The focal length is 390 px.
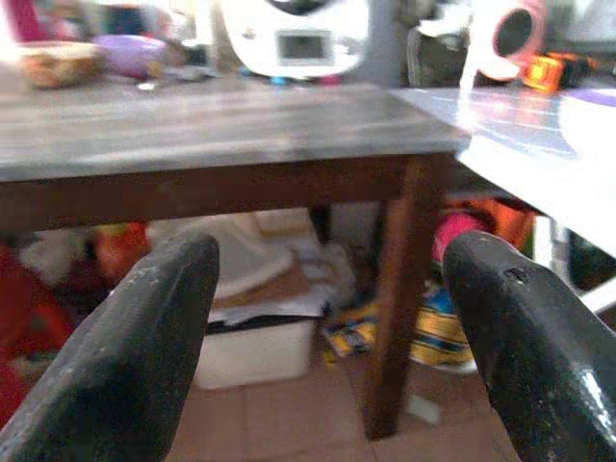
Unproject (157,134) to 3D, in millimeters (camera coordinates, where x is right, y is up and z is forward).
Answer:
(-198, 120, 498)

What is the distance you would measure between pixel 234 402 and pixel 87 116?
71.0 cm

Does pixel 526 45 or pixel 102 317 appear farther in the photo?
pixel 526 45

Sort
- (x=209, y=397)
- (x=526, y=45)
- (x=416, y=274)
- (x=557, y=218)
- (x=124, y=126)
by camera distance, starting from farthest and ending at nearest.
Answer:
(x=209, y=397)
(x=526, y=45)
(x=416, y=274)
(x=124, y=126)
(x=557, y=218)

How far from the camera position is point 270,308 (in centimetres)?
87.6

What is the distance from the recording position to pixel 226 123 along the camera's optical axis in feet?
1.764

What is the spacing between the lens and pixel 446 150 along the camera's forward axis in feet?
1.639

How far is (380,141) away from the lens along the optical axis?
48.4 cm

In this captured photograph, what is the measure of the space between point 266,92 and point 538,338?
2.355 feet

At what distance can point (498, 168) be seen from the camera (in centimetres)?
46.1

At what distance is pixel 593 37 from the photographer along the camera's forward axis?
830 mm

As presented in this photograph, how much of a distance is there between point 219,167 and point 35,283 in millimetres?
574

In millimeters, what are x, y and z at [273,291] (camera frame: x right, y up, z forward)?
(-90, -146, 914)

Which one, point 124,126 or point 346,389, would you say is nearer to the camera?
point 124,126

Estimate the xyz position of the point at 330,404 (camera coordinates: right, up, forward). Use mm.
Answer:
(44, -431, 954)

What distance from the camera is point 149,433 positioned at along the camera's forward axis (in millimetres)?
64

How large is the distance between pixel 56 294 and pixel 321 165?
84.5 cm

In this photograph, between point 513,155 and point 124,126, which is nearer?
point 513,155

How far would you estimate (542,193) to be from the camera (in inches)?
15.73

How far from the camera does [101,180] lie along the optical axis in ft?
1.406

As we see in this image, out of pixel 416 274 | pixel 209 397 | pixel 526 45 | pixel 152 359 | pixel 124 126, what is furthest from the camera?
pixel 209 397

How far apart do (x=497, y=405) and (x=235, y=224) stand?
1.046 metres
